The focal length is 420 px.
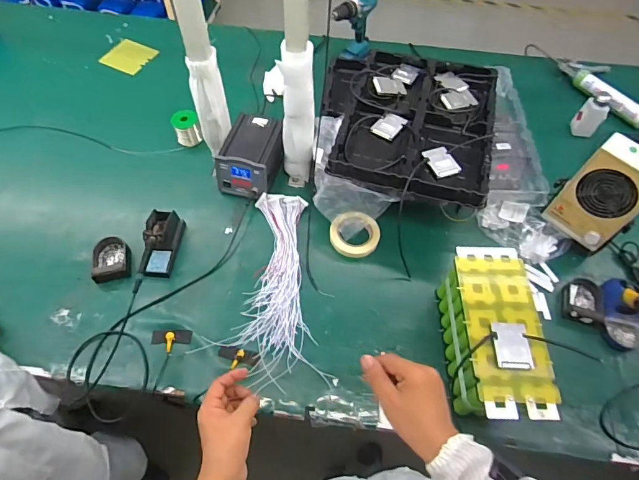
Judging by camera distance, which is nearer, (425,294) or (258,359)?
(258,359)

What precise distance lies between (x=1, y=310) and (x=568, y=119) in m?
1.495

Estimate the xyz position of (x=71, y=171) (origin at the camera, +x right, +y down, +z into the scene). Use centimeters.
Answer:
(-67.4, -18.6, 112.9)

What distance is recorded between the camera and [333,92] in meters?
1.199

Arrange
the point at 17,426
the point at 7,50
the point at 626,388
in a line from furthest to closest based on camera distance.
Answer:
the point at 7,50
the point at 626,388
the point at 17,426

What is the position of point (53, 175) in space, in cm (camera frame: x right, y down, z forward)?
(-71.4, -17.4, 111.6)

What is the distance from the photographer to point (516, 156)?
0.988m

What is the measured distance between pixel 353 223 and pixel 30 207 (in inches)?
32.18

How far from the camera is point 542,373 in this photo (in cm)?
69.8

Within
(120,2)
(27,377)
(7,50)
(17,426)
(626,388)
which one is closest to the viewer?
(17,426)

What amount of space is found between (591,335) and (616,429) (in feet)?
0.587

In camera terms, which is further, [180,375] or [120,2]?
[120,2]

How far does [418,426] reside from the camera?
46.2 cm

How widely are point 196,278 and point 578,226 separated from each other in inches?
33.41

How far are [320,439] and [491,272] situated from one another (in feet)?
2.893

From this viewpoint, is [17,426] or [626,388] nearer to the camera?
[17,426]

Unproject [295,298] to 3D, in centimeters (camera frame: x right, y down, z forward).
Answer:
(-5.2, 12.5, 88.8)

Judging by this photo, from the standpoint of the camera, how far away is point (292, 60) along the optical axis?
2.634ft

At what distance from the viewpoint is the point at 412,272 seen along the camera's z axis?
94.6 cm

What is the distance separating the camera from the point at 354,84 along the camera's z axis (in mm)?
1030

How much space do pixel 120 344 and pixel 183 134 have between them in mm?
556

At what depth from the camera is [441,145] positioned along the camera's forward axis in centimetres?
94.9

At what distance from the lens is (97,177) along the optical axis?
112.1 centimetres
